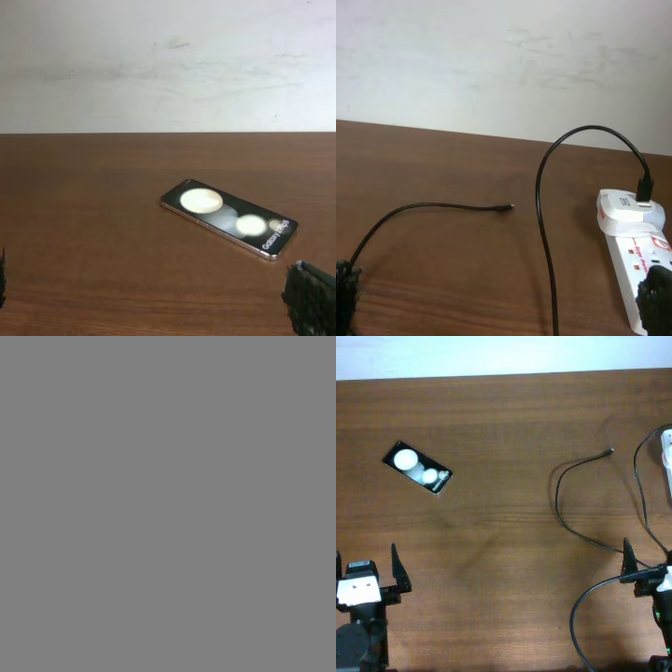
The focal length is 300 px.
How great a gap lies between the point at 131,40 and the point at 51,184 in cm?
29.6

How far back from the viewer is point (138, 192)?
448 mm

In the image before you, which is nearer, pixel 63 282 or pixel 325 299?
pixel 325 299

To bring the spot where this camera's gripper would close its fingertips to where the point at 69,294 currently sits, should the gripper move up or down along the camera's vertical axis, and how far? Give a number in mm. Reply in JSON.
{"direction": "down", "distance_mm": 92}

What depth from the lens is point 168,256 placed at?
0.336 m

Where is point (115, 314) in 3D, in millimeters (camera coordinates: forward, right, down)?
(274, -49, 135)

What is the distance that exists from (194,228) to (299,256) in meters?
0.119

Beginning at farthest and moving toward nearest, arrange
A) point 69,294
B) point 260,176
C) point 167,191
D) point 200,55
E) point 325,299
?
1. point 200,55
2. point 260,176
3. point 167,191
4. point 69,294
5. point 325,299

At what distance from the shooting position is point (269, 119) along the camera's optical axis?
0.601m

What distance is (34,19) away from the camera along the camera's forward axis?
0.550m

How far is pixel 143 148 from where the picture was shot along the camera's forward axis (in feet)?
1.896

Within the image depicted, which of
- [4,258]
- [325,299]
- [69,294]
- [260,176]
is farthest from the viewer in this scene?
[260,176]

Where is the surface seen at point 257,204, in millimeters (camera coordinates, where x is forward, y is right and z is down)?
(412, 118, 49)

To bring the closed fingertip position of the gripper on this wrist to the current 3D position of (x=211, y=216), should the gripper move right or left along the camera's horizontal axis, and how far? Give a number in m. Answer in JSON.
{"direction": "right", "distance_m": 0.061}

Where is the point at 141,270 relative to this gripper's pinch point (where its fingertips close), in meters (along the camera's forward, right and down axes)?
(0.225, -0.022, 0.074)

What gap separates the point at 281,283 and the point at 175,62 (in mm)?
417

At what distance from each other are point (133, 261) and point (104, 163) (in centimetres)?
24.2

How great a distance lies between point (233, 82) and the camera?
0.571m

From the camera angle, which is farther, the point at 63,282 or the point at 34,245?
the point at 34,245

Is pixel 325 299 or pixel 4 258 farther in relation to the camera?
pixel 4 258

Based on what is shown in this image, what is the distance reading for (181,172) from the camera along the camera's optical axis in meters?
0.491

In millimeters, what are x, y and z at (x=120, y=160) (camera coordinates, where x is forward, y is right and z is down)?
(537, -85, -13)

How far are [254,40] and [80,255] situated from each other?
0.449 metres

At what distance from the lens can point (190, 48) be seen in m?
0.549

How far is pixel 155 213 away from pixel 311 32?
0.401 m

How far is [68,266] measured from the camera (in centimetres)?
32.8

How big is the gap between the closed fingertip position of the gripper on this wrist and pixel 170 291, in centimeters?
21.8
